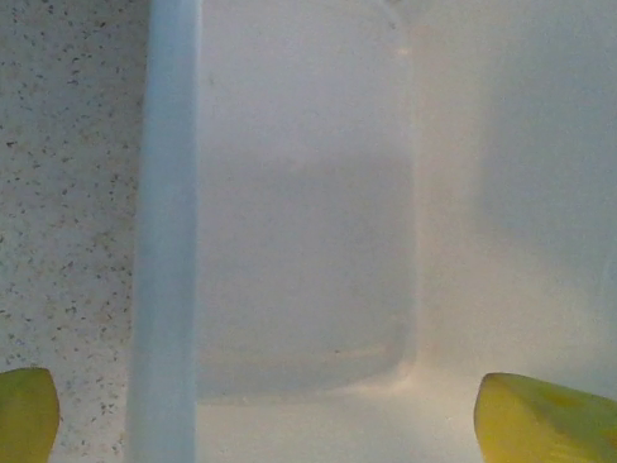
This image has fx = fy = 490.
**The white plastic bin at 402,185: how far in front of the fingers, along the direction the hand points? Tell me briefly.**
26 centimeters forward.

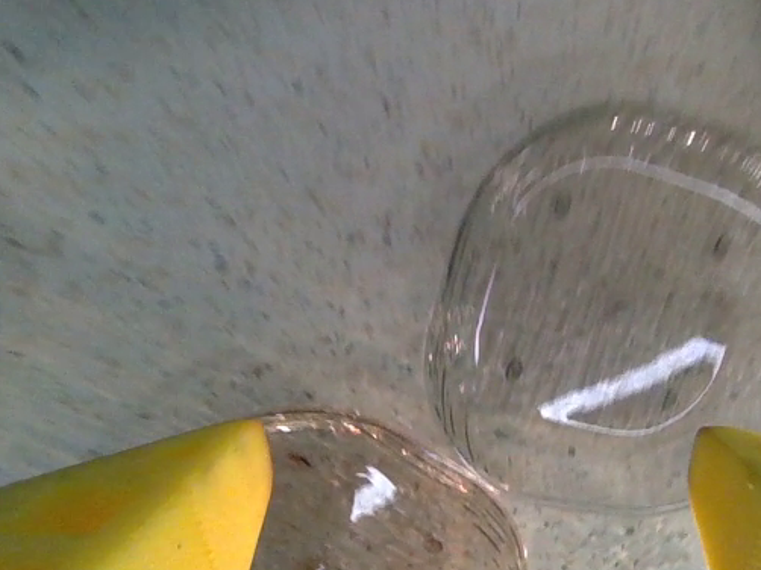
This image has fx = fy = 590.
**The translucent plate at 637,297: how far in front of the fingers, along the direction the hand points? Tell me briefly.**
12 centimeters forward.

